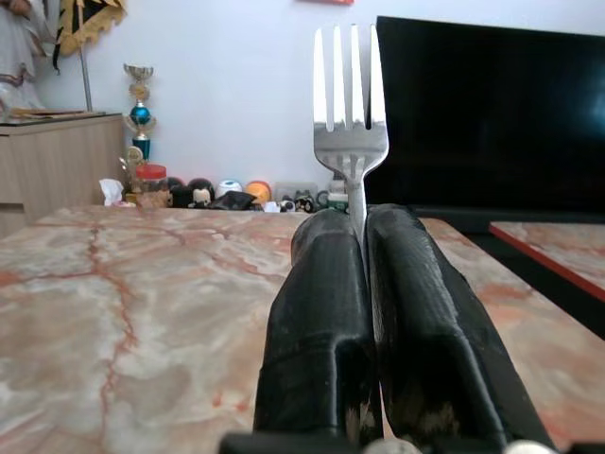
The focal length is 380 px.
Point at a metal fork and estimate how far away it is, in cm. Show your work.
Location: (352, 150)
Opposite edges: (314, 140), (388, 140)
Size in pixels = 388 - 314 = 74 px
Real size ≈ 2.2 cm
Depth = focal length · real size / size in pixels = 380 · 2.2 / 74 = 11.3 cm
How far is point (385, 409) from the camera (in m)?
0.07
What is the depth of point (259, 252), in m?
0.67
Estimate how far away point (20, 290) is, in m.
0.50
